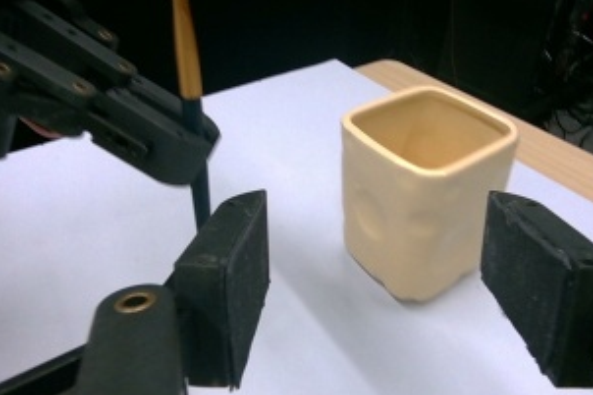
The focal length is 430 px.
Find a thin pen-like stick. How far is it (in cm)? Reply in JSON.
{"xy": [189, 81], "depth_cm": 15.3}
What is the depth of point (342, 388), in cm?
23.9
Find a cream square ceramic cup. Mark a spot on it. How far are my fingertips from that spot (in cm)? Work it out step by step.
Where the fingertips would meet: at (374, 220), depth ≈ 11.2 cm
Cream square ceramic cup: at (429, 142), depth ≈ 30.0 cm
Ahead = object depth - fingertip depth = 30.0 - 11.2 = 18.8 cm
Right of the fingertips ≈ 5.3 cm
Down from the fingertips ≈ -4.4 cm
Straight-line distance = sqrt(ahead^2 + right^2 + down^2) = sqrt(18.8^2 + 5.3^2 + (-4.4)^2) = 20.0 cm
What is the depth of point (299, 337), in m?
0.265
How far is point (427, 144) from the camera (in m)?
0.301
